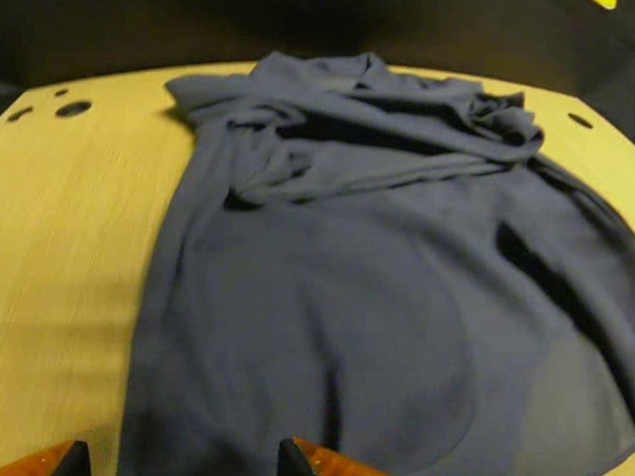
range to the surface at (171, 404) (mm): 189
the surface at (266, 215) z-depth (mm): 322
camera depth of the garment located at (374, 312) (mm): 260
depth reading for the surface at (119, 44) (mm): 488
the surface at (370, 164) rearward offset from the surface at (29, 419) (mm): 211
sensor-to-surface at (444, 239) distance (mm): 322
